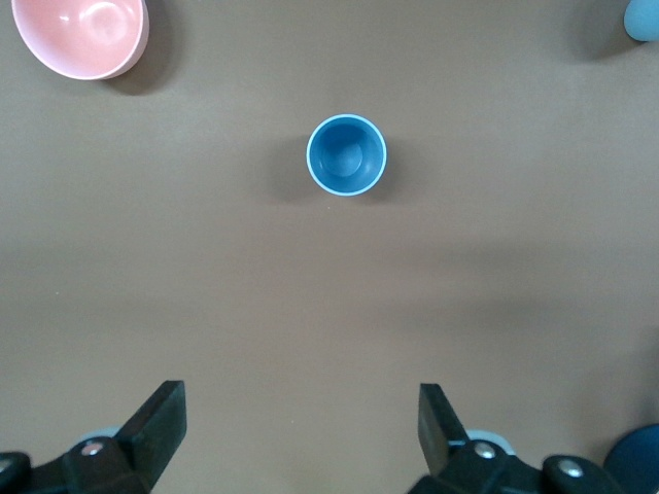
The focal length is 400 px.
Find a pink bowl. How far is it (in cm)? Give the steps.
Position in the image: (88, 40)
Endpoints: (24, 40), (146, 40)
Span in the image = 146 − 24 = 122 px
Real span ≈ 12.7 cm
Distance from the camera = focal length × real span ÷ span in the image = 400 × 12.7 ÷ 122 = 41.6 cm
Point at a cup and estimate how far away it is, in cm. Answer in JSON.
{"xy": [346, 148], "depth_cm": 48.8}
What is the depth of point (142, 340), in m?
0.55
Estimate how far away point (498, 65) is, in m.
0.47
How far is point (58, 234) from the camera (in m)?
0.52
